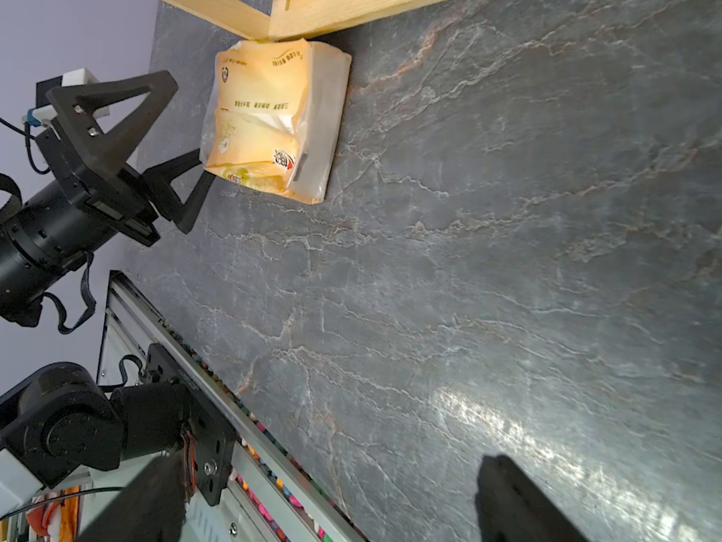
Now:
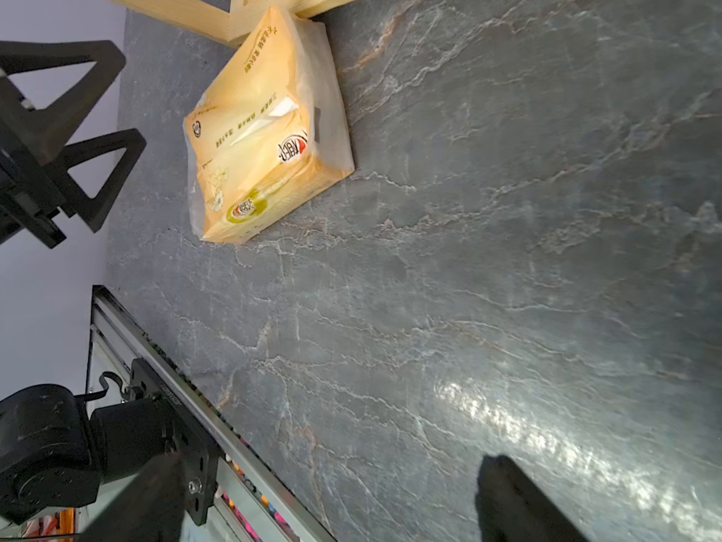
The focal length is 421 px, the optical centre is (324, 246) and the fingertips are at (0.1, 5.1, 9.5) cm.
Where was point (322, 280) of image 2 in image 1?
[349, 276]
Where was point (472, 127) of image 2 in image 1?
[506, 140]
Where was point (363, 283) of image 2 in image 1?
[391, 281]
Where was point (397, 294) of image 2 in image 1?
[424, 292]
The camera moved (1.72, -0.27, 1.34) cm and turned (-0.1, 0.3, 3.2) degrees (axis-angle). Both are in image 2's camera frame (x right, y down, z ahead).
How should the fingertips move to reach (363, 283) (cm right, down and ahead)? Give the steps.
Match in image 1: (391, 281)
Lens distortion: small
Corrected for the turn = (391, 281) rotated by (0.1, -0.3, -3.2) degrees = (391, 277)
Disparity in x = 391 − 363 = 28 px
Pixels from centre = 391 − 324 = 67 px
Depth = (focal length × move right − pixels from centre × move ahead) ÷ disparity = (421 × 1.72 − 67 × 1.34) ÷ 28 = (724.12 − 89.78) ÷ 28 = 634.34 ÷ 28 = 22.7 cm
Right of the camera = (x − centre x) × depth ÷ focal length = (363 − 324) × 22.7 ÷ 421 = 2.1 cm
Down from the camera = (y − centre y) × depth ÷ focal length = (283 − 246) × 22.7 ÷ 421 = 2.0 cm
Offset = (right, down, depth) − fingertips = (2.1, 2.0, 22.7) − (0.1, 5.1, 9.5) = (2.0, -3.1, 13.2) cm
Would the fingertips close on that exact spot? no
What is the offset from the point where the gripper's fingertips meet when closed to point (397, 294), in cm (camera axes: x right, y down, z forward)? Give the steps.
Match in image 1: (424, 292)
Lens distortion: small
Corrected for the turn = (424, 292) rotated by (0.1, -0.3, -3.2) degrees = (424, 286)
Disparity in x = 424 − 397 = 27 px
Pixels from centre = 424 − 324 = 100 px
Depth = (focal length × move right − pixels from centre × move ahead) ÷ disparity = (421 × 1.72 − 100 × 1.34) ÷ 27 = (724.12 − 134) ÷ 27 = 590.12 ÷ 27 = 21.9 cm
Right of the camera ≈ 3.8 cm
Down from the camera ≈ 2.3 cm
Offset = (right, down, depth) − fingertips = (3.8, 2.3, 21.9) − (0.1, 5.1, 9.5) = (3.7, -2.8, 12.4) cm
Would the fingertips close on that exact spot? no
